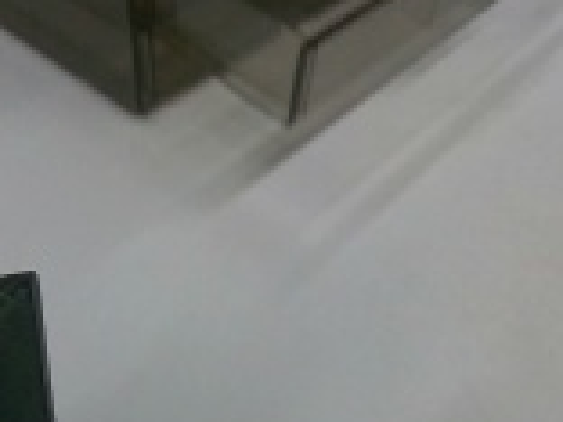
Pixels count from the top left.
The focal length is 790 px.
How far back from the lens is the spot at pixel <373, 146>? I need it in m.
Its depth is about 0.296 m.
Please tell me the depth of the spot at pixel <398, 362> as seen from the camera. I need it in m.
Looks like 0.230 m.
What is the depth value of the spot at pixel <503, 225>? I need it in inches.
10.7 in or so.
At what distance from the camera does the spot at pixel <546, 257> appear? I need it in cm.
It's about 26.2 cm away.
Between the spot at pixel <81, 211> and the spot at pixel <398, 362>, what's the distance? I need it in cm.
Roughly 11.5 cm.
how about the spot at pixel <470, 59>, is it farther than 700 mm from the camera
no
